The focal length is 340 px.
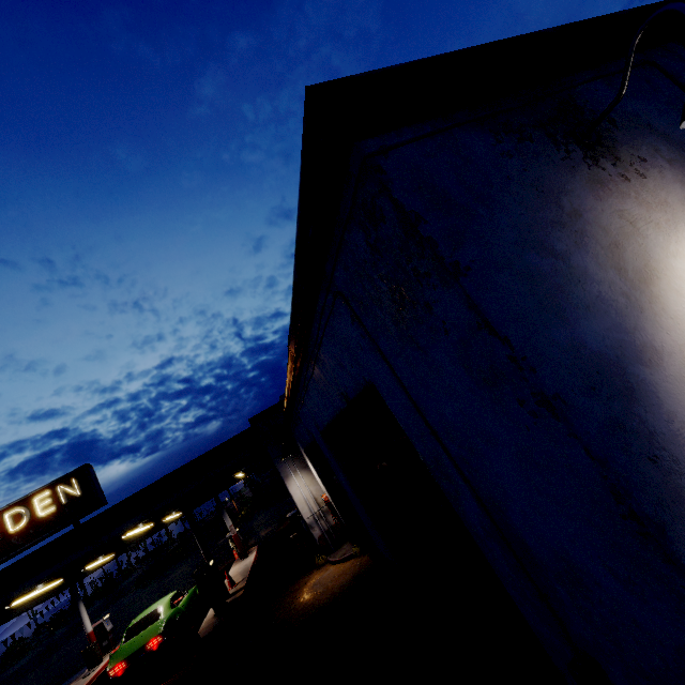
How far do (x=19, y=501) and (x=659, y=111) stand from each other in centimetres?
1695

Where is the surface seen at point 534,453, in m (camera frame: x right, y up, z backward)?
(0.77, -0.45, -1.38)

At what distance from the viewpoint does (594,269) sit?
1439 millimetres

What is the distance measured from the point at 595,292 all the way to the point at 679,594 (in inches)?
41.5

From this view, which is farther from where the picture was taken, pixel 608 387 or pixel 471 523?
pixel 471 523

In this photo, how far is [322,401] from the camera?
14.8 ft

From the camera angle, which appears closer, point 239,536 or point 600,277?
point 600,277

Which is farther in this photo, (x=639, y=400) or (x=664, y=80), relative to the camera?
(x=664, y=80)

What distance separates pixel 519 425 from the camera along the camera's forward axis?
1378mm

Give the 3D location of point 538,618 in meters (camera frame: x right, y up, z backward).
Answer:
(1.16, -1.63, -2.02)

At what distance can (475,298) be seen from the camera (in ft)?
4.21

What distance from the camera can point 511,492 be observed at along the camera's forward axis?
65.3 inches

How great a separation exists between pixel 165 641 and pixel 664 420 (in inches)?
580

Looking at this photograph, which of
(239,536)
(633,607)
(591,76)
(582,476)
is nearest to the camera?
(582,476)

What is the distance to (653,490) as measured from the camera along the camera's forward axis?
1.13m

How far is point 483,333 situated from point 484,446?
0.67 m

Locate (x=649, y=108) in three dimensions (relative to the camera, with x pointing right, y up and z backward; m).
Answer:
(1.75, 1.34, -1.96)

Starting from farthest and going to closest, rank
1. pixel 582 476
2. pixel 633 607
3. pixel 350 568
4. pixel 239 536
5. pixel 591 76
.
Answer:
pixel 239 536 → pixel 350 568 → pixel 591 76 → pixel 633 607 → pixel 582 476

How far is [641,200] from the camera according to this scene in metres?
1.65

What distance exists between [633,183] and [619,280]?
64cm

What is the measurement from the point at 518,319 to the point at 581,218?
67 cm

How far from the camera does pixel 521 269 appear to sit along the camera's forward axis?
137 centimetres

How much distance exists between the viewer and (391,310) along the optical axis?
1.84 m
